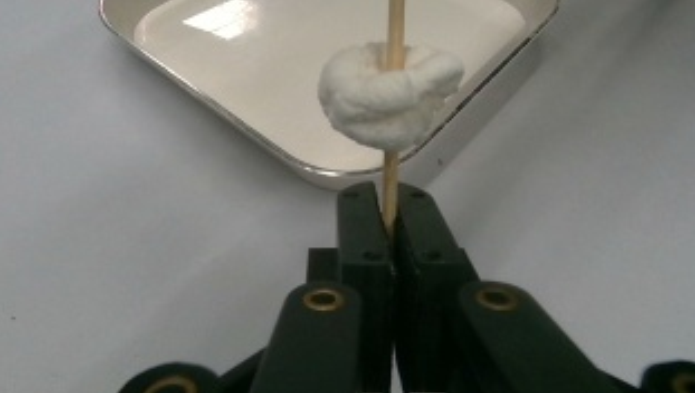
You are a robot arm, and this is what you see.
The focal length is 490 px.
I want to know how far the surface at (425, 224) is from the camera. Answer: 8.4 cm.
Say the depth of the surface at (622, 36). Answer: The surface at (622, 36) sits about 21.7 cm away.
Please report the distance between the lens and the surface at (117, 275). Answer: 14.3 cm, roughly.
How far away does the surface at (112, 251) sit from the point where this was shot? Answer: 14.8 cm, roughly.
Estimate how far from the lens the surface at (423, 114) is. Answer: About 6.8 cm from the camera.
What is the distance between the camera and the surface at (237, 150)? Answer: 17.2 cm, roughly.
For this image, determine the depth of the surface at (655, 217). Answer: It's 16.4 cm away.
